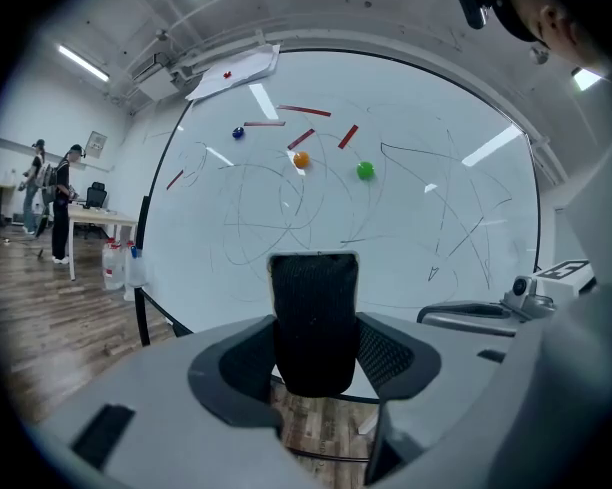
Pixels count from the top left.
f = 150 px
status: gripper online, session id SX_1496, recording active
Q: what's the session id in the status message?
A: it's SX_1496
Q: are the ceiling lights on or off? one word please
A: on
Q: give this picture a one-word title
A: whiteboard
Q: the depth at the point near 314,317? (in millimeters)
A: 93
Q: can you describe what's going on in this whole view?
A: a fisheye view looks past a grey and black gripper at a big whiteboard with faint scribbles, a few coloured balls and some thin red strips on it. off to the left, a couple of people stand near a table and an office chair on a wood-look floor. part of someone's face shows at the top right corner.
